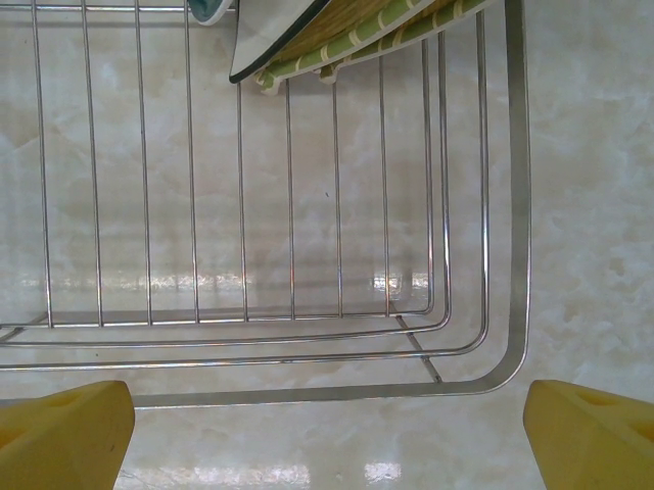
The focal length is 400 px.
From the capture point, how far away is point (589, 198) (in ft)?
0.941

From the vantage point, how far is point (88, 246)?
0.885 ft

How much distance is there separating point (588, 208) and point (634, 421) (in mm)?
261

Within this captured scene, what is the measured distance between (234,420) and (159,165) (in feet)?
0.596

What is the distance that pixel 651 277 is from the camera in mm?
291

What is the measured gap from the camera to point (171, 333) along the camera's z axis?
10.77 inches

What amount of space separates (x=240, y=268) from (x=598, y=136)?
272mm

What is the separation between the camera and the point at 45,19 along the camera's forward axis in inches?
10.43

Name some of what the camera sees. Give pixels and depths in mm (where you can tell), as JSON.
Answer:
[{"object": "dish rack", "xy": [512, 205]}, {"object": "white square plate", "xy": [275, 41], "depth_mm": 195}]

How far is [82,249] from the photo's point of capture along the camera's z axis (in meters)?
0.269

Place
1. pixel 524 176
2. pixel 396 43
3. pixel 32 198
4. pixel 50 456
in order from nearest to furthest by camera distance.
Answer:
1. pixel 50 456
2. pixel 524 176
3. pixel 396 43
4. pixel 32 198

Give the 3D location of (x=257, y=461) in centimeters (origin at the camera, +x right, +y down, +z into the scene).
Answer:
(-4.9, 14.8, 27.8)

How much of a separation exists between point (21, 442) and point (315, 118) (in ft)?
0.810

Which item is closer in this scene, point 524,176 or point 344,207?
point 524,176

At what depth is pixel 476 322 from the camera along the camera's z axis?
28.5cm

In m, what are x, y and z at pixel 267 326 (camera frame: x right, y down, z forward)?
(-0.041, 0.053, 0.277)

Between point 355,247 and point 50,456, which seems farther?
point 355,247

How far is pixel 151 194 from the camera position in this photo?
0.271m
